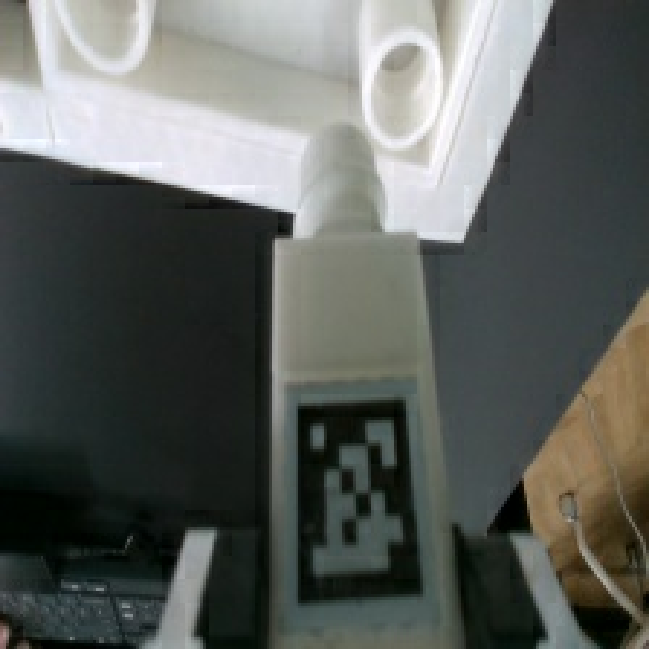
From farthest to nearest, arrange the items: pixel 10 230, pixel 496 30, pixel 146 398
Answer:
1. pixel 146 398
2. pixel 10 230
3. pixel 496 30

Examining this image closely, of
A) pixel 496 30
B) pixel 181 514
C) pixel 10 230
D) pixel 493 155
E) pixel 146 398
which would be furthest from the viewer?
pixel 181 514

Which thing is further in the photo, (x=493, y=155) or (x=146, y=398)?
(x=146, y=398)

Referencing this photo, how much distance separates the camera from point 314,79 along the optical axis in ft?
0.682

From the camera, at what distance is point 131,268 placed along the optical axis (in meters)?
0.269

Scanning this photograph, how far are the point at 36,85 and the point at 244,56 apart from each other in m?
0.083

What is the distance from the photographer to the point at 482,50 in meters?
0.179

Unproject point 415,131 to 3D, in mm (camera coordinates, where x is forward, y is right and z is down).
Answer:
(194, 37, -45)

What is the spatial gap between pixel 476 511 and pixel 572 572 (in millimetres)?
2159

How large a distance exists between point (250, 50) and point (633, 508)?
228.4 cm

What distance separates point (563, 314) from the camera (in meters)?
0.302

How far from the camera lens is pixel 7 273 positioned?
0.267 m

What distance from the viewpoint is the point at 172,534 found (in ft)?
1.421

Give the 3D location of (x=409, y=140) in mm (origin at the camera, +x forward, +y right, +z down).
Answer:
(195, 34, -43)

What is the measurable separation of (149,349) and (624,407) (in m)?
1.769

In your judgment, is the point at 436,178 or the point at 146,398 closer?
the point at 436,178

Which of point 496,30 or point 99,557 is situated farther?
point 99,557

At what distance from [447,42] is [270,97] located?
7.6cm

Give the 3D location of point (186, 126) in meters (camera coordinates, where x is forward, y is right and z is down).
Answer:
(0.192, -0.060, -0.046)

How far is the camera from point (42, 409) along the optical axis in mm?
331

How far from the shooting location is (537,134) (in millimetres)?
234

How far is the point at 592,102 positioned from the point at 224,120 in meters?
0.178

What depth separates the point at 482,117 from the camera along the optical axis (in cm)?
19.3
